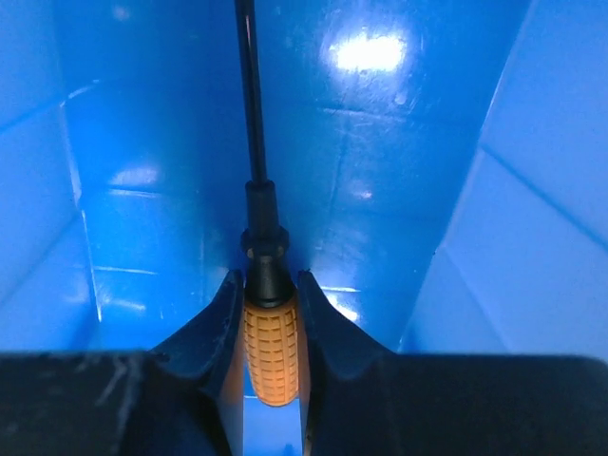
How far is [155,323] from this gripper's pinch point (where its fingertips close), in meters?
0.06

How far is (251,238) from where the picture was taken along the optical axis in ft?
0.43

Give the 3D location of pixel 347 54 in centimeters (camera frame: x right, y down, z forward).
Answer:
(1.2, -4.9, 11.8)

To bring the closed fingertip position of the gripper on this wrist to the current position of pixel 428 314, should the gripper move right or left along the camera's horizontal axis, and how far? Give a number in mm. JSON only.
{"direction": "right", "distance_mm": 58}

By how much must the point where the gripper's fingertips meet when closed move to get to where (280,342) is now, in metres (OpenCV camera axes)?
(0.003, 0.020, -0.008)

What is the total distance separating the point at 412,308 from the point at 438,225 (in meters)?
0.04

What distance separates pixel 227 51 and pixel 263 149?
0.096 feet

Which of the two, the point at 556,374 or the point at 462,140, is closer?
the point at 556,374

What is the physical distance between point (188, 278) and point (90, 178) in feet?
0.17

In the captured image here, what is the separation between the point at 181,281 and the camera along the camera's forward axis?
15.5 centimetres

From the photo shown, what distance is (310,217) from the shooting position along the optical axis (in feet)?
0.47

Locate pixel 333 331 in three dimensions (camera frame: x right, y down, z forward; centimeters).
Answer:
(0.6, 2.3, 9.1)

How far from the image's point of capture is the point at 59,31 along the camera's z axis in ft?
0.36

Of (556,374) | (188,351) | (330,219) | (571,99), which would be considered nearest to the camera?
(556,374)

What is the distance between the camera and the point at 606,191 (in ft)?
0.30

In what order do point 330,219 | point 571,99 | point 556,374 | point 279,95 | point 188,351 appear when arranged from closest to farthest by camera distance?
1. point 556,374
2. point 188,351
3. point 571,99
4. point 279,95
5. point 330,219

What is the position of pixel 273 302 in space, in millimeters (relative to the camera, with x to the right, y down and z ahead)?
(-10, 25, 135)

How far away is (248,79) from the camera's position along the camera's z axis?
113 millimetres

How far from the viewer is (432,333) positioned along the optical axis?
156 mm

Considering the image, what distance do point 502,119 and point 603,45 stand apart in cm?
3.3

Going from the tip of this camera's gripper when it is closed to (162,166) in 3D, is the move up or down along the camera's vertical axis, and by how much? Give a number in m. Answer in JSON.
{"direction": "up", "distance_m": 0.039}

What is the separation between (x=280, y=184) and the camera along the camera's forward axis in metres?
0.14

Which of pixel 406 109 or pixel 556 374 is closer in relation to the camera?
pixel 556 374

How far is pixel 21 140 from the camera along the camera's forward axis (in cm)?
10.1

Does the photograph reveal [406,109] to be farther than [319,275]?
No
